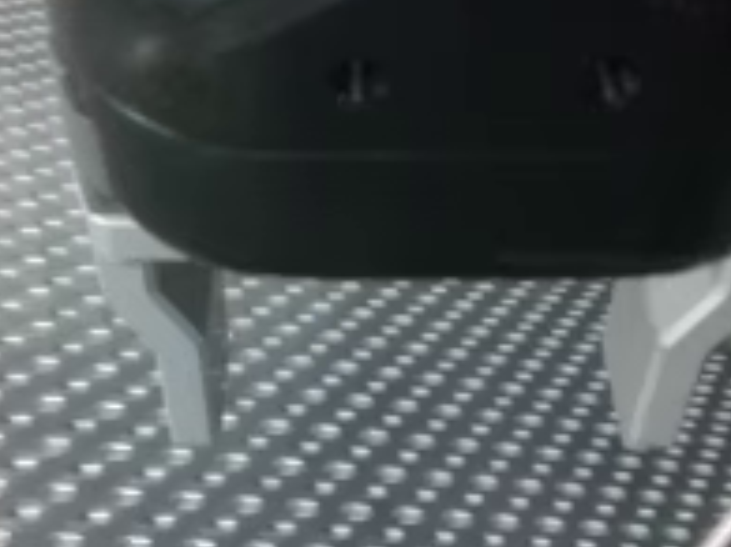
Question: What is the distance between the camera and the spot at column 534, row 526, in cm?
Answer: That's 40.4cm.

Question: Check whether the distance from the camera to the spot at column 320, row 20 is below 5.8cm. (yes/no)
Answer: No

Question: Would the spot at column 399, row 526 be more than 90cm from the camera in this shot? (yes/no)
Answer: No

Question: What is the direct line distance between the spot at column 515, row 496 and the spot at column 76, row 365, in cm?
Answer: About 16.5cm apart.

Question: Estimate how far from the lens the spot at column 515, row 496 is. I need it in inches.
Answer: The camera is 16.4in from the spot at column 515, row 496.

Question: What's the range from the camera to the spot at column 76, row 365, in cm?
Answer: Roughly 38.2cm.

